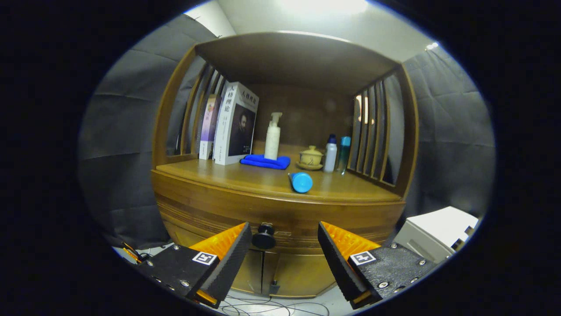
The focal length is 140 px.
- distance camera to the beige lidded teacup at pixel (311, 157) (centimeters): 43.8
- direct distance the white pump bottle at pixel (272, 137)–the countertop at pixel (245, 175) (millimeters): 215
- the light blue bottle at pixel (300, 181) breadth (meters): 0.036
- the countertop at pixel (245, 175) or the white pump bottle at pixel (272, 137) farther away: white pump bottle
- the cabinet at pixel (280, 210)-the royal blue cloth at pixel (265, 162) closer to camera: cabinet
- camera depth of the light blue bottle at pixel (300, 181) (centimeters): 22.4
